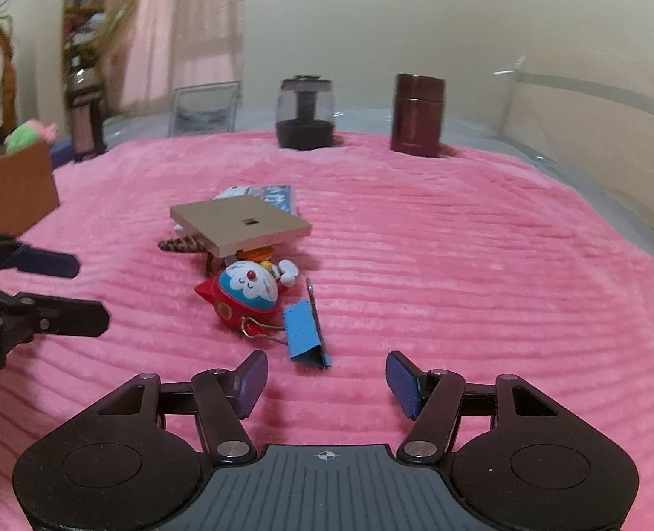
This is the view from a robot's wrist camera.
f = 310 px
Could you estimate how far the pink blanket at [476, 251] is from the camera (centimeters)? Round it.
31
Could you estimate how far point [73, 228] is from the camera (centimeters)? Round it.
33
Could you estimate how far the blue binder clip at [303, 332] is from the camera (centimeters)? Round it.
18
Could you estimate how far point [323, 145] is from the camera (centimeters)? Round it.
63
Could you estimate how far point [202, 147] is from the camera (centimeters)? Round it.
61
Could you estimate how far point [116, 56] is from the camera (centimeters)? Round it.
166
